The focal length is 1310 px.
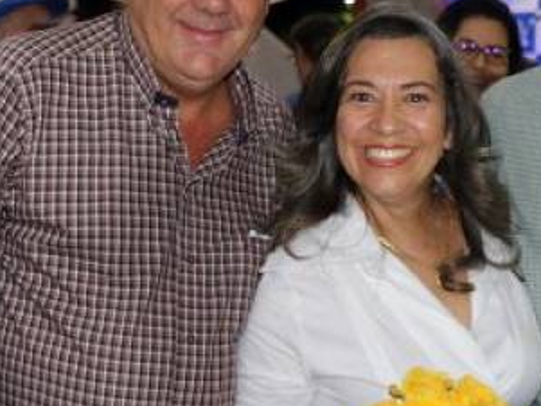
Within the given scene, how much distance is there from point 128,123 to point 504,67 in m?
2.45

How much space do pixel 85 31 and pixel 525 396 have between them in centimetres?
98

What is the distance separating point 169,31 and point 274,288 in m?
0.47

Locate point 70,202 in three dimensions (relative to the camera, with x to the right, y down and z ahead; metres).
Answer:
(-0.32, 0.00, 2.12)

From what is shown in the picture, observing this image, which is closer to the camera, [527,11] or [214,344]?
[214,344]

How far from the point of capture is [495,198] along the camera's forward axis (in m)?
2.34

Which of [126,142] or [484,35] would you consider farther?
[484,35]

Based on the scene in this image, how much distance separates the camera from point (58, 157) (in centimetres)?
213

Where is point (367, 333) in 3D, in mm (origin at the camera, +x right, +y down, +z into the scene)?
(158, 212, 2127)

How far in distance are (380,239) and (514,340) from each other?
0.29 meters

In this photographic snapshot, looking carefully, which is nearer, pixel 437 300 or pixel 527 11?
pixel 437 300

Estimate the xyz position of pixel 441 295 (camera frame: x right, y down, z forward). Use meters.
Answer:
(0.29, 0.16, 2.23)

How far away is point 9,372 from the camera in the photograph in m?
2.13

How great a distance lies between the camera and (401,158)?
7.29ft

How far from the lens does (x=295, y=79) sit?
5209 mm

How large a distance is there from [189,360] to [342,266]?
0.97 feet

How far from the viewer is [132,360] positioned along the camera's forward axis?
6.93 feet

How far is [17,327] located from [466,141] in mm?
846

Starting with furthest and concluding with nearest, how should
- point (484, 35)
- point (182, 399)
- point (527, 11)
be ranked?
point (527, 11) → point (484, 35) → point (182, 399)

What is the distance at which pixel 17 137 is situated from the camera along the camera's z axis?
211 cm

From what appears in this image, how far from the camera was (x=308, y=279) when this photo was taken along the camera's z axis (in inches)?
85.2

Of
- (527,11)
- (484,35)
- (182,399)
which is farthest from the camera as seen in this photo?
(527,11)

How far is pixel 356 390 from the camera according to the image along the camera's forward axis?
6.94 feet
